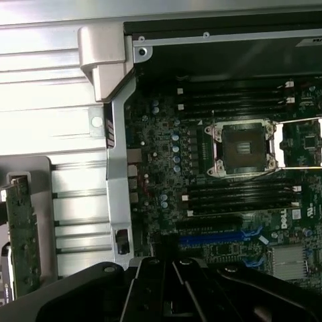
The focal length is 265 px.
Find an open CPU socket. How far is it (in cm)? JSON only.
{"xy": [244, 147], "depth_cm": 35.0}
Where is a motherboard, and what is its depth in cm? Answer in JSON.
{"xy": [203, 202], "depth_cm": 34.8}
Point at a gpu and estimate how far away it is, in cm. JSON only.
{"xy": [22, 235], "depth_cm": 30.5}
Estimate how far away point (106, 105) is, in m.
0.215
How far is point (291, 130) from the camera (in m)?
0.352
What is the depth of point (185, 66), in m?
0.278
